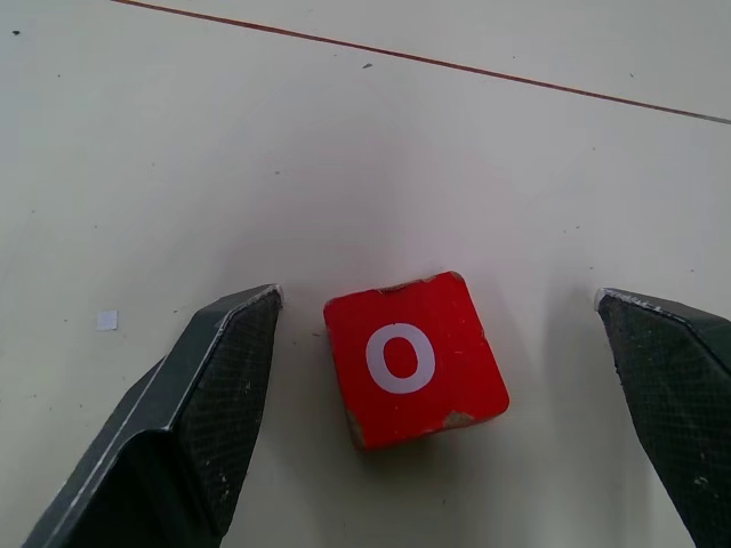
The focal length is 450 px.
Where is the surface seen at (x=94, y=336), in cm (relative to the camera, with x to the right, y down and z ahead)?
(-5.8, 1.4, 9.8)

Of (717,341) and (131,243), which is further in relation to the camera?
(131,243)

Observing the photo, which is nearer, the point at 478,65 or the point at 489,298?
the point at 489,298

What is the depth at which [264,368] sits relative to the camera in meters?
0.088

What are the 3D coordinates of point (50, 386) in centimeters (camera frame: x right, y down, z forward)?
(-6.5, 2.4, 9.3)

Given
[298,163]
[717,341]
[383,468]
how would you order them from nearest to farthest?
1. [717,341]
2. [383,468]
3. [298,163]

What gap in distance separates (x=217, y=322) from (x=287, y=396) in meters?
0.030

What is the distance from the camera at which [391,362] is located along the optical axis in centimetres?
8.8

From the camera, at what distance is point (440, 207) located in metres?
0.116

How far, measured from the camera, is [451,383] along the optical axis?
0.087 meters

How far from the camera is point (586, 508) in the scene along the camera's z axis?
89 mm

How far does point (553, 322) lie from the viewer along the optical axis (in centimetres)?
10.5

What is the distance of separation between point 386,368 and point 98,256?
0.072m

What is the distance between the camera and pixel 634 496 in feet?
0.297

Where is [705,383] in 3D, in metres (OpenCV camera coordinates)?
(0.052, 0.017, 0.067)

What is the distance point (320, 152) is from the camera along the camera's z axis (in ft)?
0.391

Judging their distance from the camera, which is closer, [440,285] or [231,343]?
[231,343]

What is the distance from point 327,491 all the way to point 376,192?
7.1cm

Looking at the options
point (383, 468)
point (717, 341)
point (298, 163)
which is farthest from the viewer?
point (298, 163)

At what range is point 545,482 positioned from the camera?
0.091 metres

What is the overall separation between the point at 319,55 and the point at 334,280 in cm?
7.0

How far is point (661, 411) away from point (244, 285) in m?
0.087

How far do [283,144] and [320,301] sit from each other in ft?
0.146
